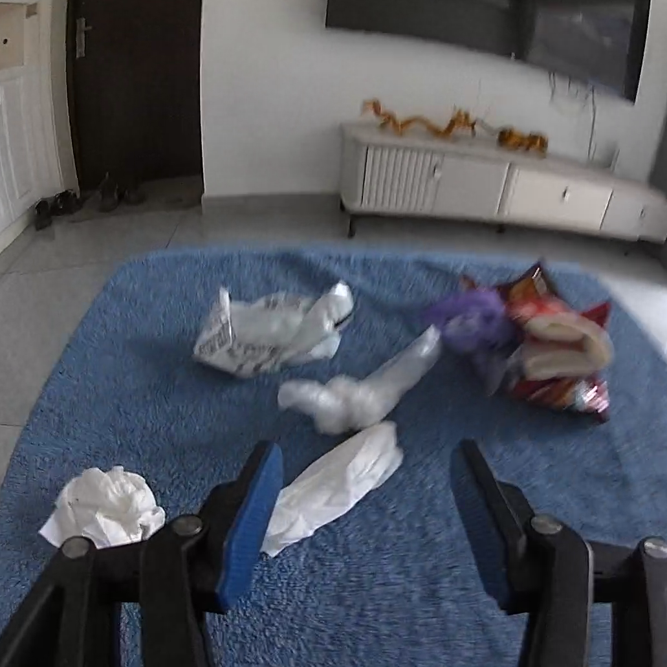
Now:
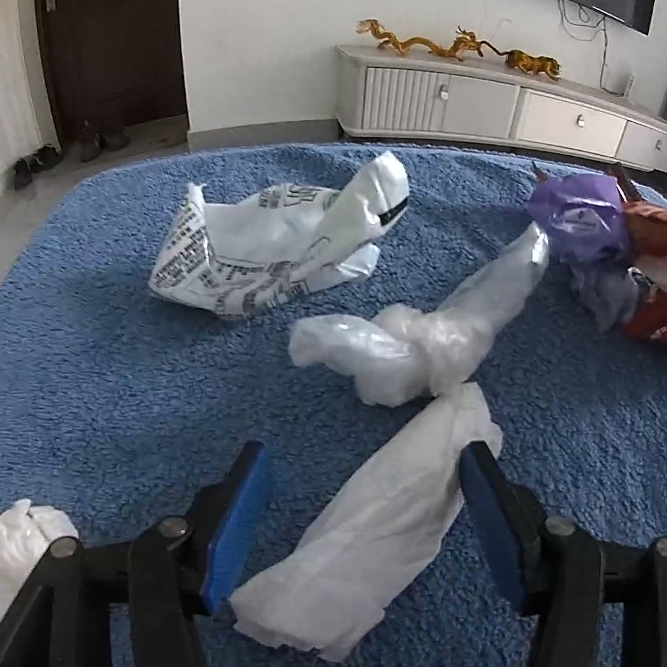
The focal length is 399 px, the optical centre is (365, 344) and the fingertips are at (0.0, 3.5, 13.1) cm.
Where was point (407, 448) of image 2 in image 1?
[334, 460]
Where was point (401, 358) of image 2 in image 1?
[336, 407]
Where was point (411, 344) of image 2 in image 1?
[343, 400]
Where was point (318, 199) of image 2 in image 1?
[301, 306]
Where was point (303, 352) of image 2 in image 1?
[284, 401]
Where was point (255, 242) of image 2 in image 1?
[261, 331]
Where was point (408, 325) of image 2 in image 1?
[343, 388]
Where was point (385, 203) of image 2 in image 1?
[337, 316]
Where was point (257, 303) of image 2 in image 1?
[261, 370]
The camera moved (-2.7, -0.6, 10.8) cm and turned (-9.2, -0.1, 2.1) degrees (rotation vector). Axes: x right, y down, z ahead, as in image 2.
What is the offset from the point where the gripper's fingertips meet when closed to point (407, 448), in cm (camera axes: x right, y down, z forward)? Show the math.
Same point in image 1: (334, 460)
Lens distortion: small
With the camera's turn undone = (334, 460) rotated by (9.2, 0.1, -2.1) degrees = (339, 394)
Shift in x = 339 − 407 = -68 px
Pixels from centre = 339 − 365 = -26 px
Depth = (focal length × move right − pixels from centre × move ahead) / shift = (399 × (-2.7) − (-26) × 10.8) / (-68) = (-1077.3 − (-280.8)) / (-68) = -796.5 / (-68) = 11.7 cm
Right of the camera = (x − centre x) × depth / focal length = (407 − 365) × 11.7 / 399 = 1.2 cm
Down from the camera = (y − centre y) × depth / focal length = (448 − 344) × 11.7 / 399 = 3.0 cm
From the fingertips = (right, down, depth) − fingertips = (1.2, 3.0, 11.7) − (0.0, 3.5, 13.1) = (1.2, -0.5, -1.4) cm
Between the fingers? yes
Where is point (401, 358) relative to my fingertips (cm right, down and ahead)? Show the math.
Same point in image 1: (336, 407)
Lens distortion: small
With the camera's turn undone = (336, 407) rotated by (9.2, 0.1, -2.1) degrees = (338, 343)
Shift in x = 338 − 401 = -63 px
Pixels from centre = 338 − 365 = -27 px
Depth = (focal length × move right − pixels from centre × move ahead) / shift = (399 × (-2.7) − (-27) × 10.8) / (-63) = (-1077.3 − (-291.6)) / (-63) = -785.7 / (-63) = 12.5 cm
Right of the camera = (x − centre x) × depth / focal length = (401 − 365) × 12.5 / 399 = 1.1 cm
Down from the camera = (y − centre y) × depth / focal length = (358 − 344) × 12.5 / 399 = 0.4 cm
From the fingertips = (right, down, depth) − fingertips = (1.1, 0.4, 12.5) − (0.0, 3.5, 13.1) = (1.1, -3.1, -0.6) cm
Between the fingers? no
